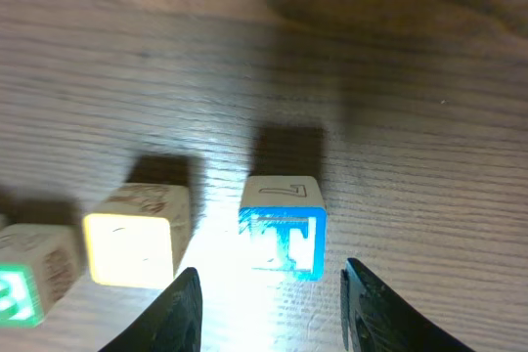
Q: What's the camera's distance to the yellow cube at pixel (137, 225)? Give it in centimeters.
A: 11.2
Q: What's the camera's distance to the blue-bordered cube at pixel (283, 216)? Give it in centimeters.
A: 10.6
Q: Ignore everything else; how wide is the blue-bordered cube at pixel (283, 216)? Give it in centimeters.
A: 2.9
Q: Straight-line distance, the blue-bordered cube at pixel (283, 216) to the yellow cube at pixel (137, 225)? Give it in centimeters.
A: 5.2
